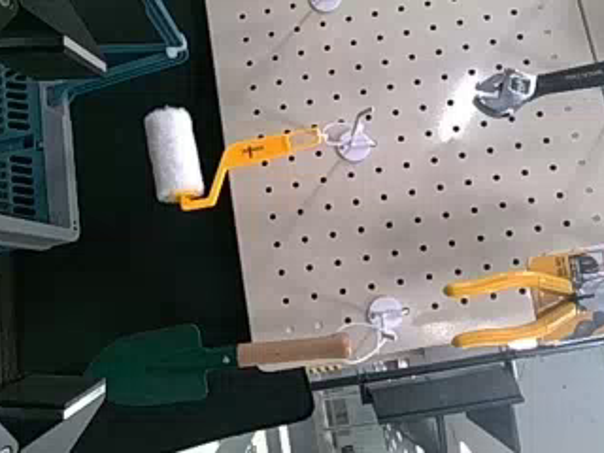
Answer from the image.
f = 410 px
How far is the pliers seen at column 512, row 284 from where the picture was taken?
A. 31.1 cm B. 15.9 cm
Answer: A
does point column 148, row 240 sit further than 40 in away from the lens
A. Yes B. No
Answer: B
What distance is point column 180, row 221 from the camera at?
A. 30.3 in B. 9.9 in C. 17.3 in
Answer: C
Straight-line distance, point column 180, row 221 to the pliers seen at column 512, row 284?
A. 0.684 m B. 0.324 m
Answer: B
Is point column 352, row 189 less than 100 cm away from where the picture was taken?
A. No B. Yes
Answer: B
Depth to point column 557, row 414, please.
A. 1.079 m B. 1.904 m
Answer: B
